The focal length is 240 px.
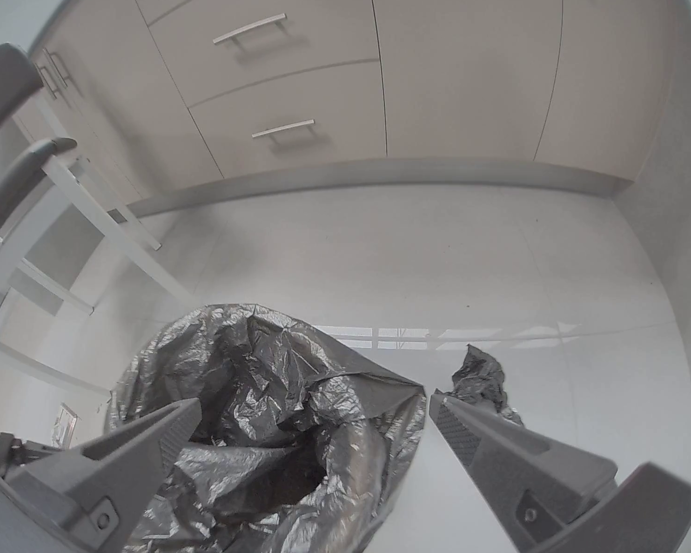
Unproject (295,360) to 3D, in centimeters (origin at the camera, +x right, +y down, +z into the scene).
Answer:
(-3.5, 6.1, 16.7)

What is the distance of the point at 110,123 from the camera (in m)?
0.42

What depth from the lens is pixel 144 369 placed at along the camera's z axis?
0.17 m

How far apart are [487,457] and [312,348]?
126 millimetres

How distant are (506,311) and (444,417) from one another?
42.8 cm

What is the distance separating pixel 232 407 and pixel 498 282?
0.50 m

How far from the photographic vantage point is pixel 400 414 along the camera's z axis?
15.2 cm

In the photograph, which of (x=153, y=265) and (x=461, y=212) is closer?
(x=153, y=265)

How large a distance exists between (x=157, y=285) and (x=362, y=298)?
568 millimetres

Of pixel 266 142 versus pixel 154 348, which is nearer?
pixel 154 348

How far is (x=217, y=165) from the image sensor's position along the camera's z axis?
0.58 metres

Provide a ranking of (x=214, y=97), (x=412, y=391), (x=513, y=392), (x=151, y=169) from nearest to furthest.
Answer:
1. (x=412, y=391)
2. (x=513, y=392)
3. (x=214, y=97)
4. (x=151, y=169)

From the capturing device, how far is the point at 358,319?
1.465 ft

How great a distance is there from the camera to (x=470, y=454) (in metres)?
0.07

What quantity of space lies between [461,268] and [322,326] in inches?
12.12

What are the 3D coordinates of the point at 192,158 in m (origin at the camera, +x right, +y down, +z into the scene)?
(-0.420, -0.339, 0.552)

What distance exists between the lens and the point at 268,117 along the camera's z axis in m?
0.47

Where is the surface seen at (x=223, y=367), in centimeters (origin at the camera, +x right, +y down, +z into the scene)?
(-10.5, 8.1, 18.5)

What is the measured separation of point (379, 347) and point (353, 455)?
29.5 cm

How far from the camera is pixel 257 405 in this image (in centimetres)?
18.1

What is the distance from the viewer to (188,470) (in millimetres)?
121

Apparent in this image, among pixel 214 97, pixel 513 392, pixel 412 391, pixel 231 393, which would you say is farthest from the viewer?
pixel 214 97

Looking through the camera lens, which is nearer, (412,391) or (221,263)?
(412,391)
